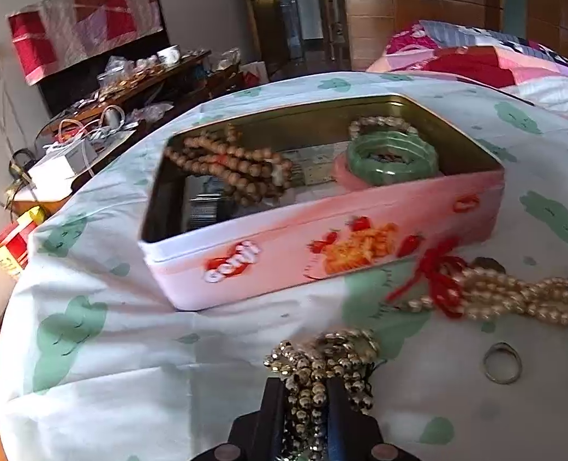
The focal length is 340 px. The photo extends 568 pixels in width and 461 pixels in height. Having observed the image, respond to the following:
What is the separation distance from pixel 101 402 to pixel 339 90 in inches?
16.53

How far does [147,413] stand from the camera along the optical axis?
11.3 cm

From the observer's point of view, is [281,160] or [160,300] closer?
[160,300]

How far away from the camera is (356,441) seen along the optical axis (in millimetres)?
73

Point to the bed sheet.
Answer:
(124, 362)

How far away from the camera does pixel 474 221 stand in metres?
0.165

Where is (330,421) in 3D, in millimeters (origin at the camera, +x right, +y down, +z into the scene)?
(13, 54, 84)

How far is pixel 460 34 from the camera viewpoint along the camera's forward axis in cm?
102.4

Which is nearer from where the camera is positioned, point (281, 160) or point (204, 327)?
point (204, 327)

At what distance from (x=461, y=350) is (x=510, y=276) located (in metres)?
0.049

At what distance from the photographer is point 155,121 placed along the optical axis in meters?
1.288

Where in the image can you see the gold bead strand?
[326,357]

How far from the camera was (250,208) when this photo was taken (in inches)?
8.09

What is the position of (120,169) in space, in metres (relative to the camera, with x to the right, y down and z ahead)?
(-0.170, -0.071, 0.321)

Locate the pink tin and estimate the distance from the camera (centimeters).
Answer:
[331,237], 15.6 centimeters

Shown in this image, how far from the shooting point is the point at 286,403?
9.8 centimetres

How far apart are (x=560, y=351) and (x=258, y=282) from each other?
0.154 m

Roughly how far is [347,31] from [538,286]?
10.655 ft

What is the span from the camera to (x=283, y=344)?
0.130 meters

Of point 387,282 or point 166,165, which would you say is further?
point 166,165
